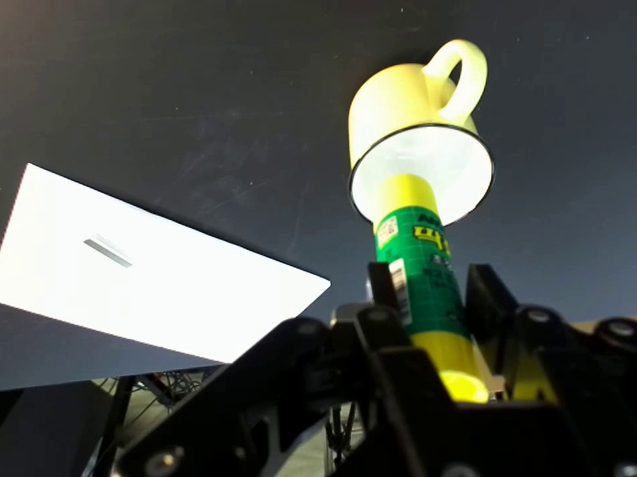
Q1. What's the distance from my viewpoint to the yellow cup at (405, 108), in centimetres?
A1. 30.4 centimetres

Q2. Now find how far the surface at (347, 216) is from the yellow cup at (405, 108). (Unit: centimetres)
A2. 17.5 centimetres

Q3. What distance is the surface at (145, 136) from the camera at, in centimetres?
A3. 39.4 centimetres

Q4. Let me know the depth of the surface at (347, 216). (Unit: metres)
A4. 0.466 metres

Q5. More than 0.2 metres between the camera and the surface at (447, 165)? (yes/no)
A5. Yes

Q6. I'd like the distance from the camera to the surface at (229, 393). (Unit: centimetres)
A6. 9.7 centimetres

